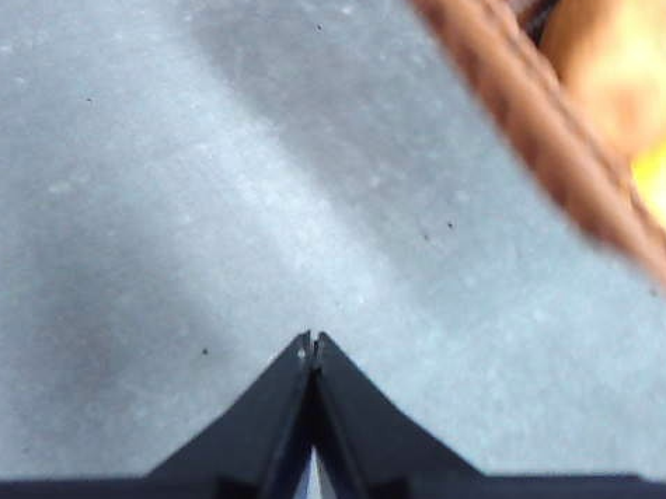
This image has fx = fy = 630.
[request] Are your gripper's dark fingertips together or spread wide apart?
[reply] The dark fingertips are close together, nearly touching at the tips.
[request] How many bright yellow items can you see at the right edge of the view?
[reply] There is one bright yellow item at the right edge.
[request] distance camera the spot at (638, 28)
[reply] about 24.0 cm
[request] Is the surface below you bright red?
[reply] No, the surface is grey.
